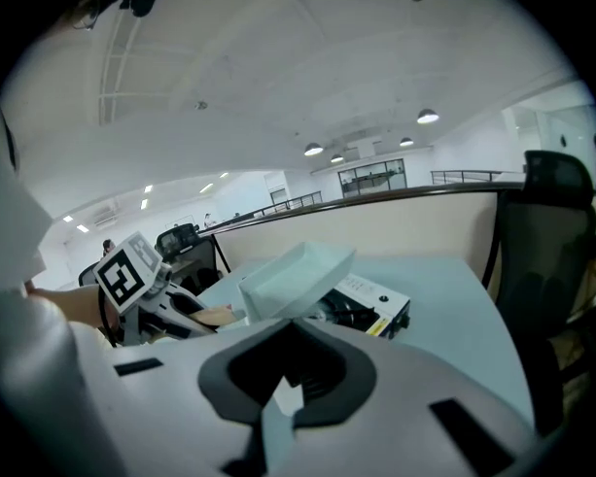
Operator: quick check: the point at 298,275 or the spot at pixel 338,110 closer to cam?
Robot: point at 298,275
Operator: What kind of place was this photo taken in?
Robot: It looks like a large indoor office-like space with white walls and hanging ceiling lamps.
Operator: Going by depth from the camera, is the spot at pixel 178,177 the nearer one relative to the point at 374,306? (yes/no)
Robot: No.
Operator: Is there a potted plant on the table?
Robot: No, there isn't one.
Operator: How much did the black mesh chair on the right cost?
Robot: The photo doesn't show the chair's price, so I can't tell.
Operator: Who's farther from the camera here, the spot at pixel 223,291 or the spot at pixel 235,137?
Robot: spot at pixel 235,137
